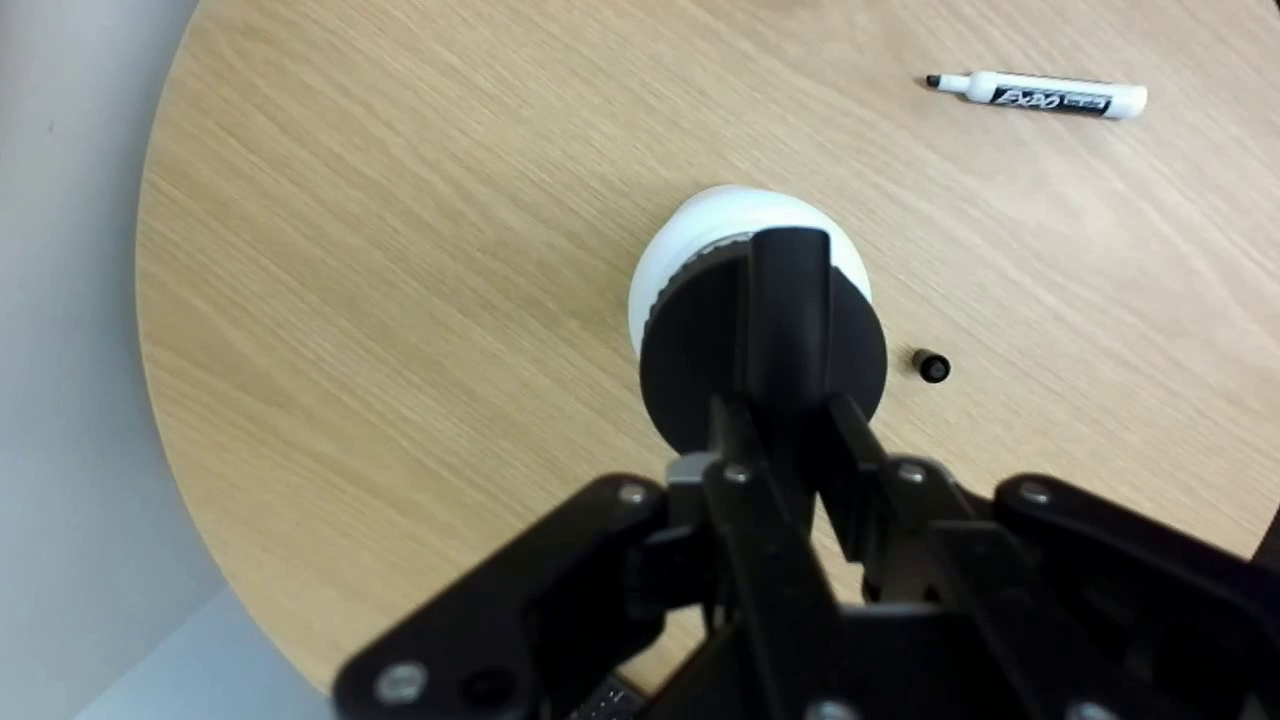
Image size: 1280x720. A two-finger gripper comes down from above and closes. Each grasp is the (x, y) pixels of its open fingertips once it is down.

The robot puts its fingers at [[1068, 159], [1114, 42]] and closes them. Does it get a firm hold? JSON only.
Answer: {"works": true}

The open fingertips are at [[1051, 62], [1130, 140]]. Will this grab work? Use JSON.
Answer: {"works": false, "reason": "slips"}

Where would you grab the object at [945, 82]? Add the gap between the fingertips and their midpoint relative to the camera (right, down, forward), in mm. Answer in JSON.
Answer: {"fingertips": [[1020, 129], [1038, 54]], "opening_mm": 41, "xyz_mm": [218, -155, 419]}

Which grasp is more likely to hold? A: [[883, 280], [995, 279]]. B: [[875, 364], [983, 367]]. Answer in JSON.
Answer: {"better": "B", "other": "misses"}

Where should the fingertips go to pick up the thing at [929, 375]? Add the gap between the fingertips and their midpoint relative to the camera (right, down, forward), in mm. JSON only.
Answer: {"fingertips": [[927, 391], [930, 336]], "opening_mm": 36, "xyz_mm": [178, 1, 461]}

